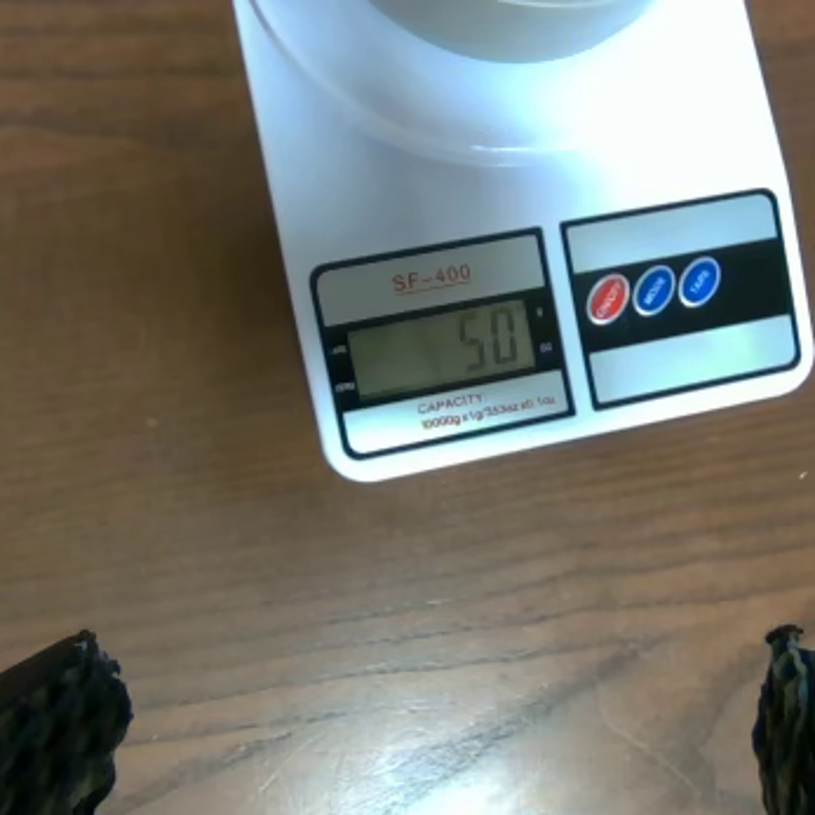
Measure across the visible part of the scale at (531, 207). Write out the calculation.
Actual span: about 15.0 cm
Edges: (283, 245), (778, 147)
Apparent span = sqrt((778 - 283)^2 + (245 - 147)^2) = 505 px
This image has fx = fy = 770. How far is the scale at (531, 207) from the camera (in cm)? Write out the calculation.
Depth = focal length * actual span / apparent span = 770 * 15.0 / 505 = 22.9 cm
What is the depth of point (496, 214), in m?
0.217
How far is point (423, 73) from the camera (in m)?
0.203
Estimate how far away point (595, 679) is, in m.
0.232
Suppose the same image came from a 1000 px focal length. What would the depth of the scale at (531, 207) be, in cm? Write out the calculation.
Depth = focal length * actual span / apparent span = 1000 * 15.0 / 505 = 29.7 cm
